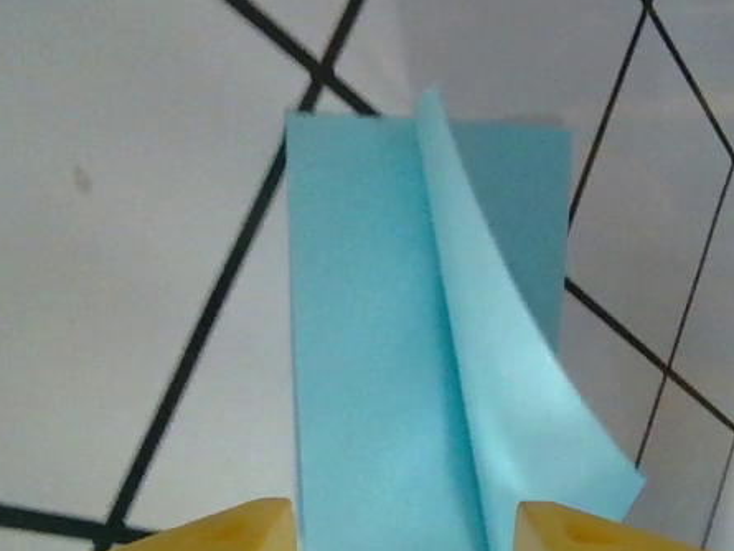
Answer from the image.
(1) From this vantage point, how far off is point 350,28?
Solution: 143 millimeters
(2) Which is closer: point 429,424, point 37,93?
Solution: Point 37,93
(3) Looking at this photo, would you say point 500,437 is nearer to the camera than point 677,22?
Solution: Yes
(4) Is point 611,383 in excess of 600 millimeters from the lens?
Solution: No
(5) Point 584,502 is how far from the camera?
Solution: 204 millimeters
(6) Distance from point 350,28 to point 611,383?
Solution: 160 millimeters
